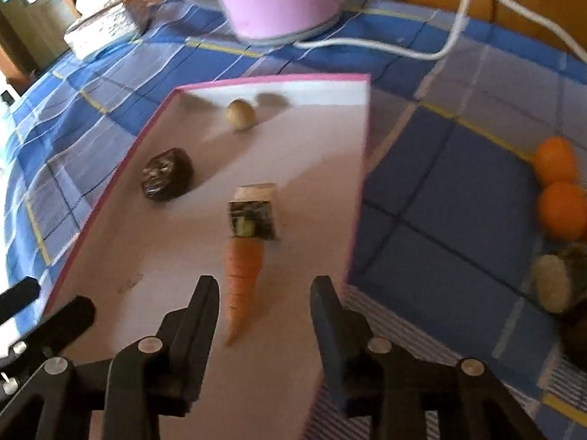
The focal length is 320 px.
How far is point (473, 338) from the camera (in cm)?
13.5
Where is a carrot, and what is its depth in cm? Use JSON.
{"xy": [242, 278], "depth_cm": 16.7}
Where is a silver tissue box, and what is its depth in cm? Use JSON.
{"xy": [107, 18], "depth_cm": 53.2}
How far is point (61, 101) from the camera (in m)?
0.50
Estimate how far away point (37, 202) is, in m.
0.31
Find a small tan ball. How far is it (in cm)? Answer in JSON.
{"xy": [240, 114], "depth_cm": 25.5}
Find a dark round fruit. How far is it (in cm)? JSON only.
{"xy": [165, 175], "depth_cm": 23.2}
